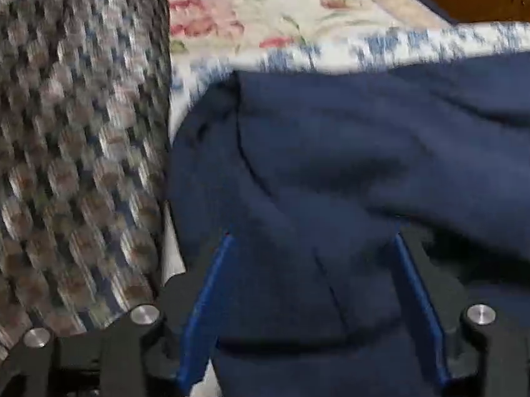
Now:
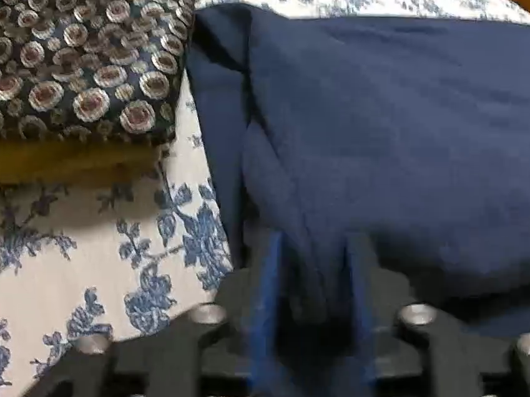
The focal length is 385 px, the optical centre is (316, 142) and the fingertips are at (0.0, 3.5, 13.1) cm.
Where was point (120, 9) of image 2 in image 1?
[65, 174]
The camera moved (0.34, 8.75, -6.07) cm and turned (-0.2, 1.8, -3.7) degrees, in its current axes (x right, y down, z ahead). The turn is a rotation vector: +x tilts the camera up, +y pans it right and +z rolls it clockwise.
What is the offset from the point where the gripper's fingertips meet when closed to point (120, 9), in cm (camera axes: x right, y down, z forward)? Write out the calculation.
Match in image 1: (65, 174)
Lens distortion: too large to triangulate
Depth ≈ 20.4 cm
Right of the camera ≈ -12.0 cm
Down from the camera ≈ -8.2 cm
Offset = (right, down, depth) − fingertips = (-12.0, -8.2, 20.4) − (0.0, 3.5, 13.1) = (-12.0, -11.7, 7.3) cm
Between the fingers? no
